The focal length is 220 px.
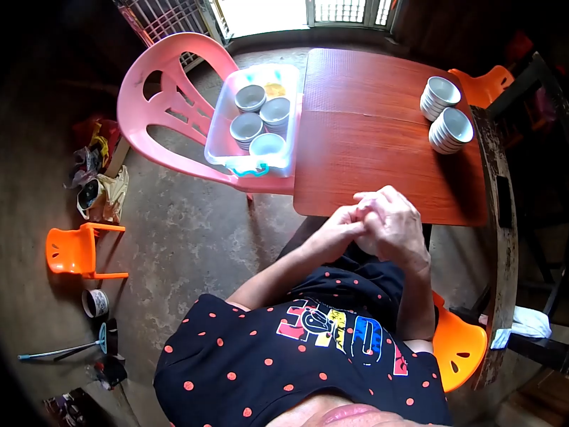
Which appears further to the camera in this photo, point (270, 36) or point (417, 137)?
point (270, 36)

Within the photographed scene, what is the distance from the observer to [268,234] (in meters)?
1.101

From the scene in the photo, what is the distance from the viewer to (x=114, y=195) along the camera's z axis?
122.1cm

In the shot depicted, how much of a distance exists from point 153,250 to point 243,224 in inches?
25.06

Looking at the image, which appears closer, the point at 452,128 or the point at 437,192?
the point at 452,128

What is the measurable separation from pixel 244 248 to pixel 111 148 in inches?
48.67

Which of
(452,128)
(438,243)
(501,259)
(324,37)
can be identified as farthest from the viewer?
(324,37)

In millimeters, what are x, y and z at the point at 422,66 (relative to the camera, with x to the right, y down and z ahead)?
(463, -514, 515)

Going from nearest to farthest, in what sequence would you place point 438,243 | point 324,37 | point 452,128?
point 452,128, point 438,243, point 324,37

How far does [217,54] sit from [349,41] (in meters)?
1.157

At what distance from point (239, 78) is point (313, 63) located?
24.3 centimetres

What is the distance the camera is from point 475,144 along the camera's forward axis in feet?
1.517

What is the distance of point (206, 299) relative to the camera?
33.6 centimetres

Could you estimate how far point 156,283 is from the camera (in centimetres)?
112.9

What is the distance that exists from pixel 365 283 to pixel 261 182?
17.04 inches

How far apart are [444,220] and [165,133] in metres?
1.598

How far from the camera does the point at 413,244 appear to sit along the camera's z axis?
0.262 m

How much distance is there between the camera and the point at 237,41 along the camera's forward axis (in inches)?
48.80

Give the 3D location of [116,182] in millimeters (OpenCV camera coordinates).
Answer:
(-1214, -212, 1217)

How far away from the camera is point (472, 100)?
29.19 inches

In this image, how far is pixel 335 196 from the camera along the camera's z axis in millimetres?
513

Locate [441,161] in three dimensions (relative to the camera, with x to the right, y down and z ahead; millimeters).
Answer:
(430, -145, 480)

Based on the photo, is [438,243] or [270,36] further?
[270,36]
